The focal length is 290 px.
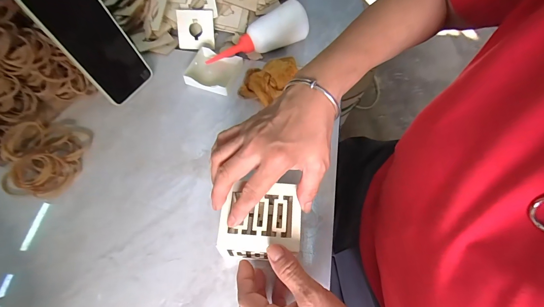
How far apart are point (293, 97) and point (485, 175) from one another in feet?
0.51

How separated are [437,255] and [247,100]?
317 millimetres

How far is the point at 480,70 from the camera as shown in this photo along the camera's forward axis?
0.21 metres

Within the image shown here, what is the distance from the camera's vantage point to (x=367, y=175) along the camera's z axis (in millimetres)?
416

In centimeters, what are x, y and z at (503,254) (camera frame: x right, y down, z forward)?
(13.6, 5.9, 17.0)

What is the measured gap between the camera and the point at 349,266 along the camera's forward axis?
354 mm

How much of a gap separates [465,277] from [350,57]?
0.629 ft

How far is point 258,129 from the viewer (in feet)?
0.85

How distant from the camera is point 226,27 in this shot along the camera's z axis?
0.53 m

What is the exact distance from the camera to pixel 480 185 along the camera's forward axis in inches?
7.34

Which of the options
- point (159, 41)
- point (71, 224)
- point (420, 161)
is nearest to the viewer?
point (420, 161)

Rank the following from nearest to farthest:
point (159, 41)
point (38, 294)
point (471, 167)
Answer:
1. point (471, 167)
2. point (38, 294)
3. point (159, 41)

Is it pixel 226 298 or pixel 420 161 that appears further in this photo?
pixel 226 298

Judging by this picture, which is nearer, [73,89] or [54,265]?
[54,265]

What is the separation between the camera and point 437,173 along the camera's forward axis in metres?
0.21

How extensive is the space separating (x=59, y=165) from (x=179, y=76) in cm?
21.4

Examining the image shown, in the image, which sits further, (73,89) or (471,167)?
(73,89)

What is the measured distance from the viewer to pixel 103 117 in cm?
43.2

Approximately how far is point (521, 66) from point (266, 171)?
19.1 cm

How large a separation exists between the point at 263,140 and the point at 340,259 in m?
0.21

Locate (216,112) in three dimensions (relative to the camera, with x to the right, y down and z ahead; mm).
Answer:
(-85, -63, 443)

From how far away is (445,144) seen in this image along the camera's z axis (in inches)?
8.45

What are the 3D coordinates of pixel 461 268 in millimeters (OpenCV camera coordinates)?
(120, 73, 183)
